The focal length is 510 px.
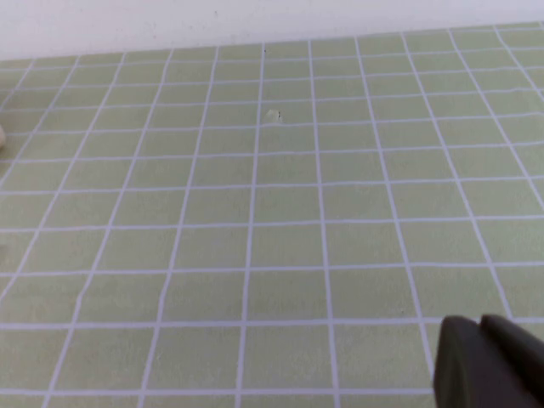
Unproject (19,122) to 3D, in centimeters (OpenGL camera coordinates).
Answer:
(-19.8, 7.0, -41.8)

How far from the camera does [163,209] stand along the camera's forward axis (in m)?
0.35

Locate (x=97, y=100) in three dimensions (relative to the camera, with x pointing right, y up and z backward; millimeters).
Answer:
(-144, 94, -442)

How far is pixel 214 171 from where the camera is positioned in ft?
1.23

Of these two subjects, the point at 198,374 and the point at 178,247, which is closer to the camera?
the point at 198,374

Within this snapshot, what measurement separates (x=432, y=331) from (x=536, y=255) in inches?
3.69

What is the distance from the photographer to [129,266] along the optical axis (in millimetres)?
310

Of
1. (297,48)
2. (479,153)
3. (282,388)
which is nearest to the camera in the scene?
(282,388)

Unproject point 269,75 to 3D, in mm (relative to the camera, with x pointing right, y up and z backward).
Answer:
(4, 125, -475)

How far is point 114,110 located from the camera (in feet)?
1.41

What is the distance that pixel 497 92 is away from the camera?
45.0cm

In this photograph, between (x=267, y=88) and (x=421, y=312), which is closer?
(x=421, y=312)

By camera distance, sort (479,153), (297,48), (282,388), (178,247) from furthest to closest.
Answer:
1. (297,48)
2. (479,153)
3. (178,247)
4. (282,388)

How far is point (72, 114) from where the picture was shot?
427 millimetres

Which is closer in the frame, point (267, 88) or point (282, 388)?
point (282, 388)

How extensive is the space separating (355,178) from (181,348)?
0.18 meters

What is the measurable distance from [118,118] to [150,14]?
0.15m

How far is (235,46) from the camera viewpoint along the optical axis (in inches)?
20.49

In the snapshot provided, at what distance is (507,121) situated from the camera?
418 millimetres

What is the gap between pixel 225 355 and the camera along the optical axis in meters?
0.27

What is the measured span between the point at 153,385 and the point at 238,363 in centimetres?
4.3

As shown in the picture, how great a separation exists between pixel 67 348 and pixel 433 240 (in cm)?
22.3

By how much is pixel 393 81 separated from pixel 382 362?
28.6 cm
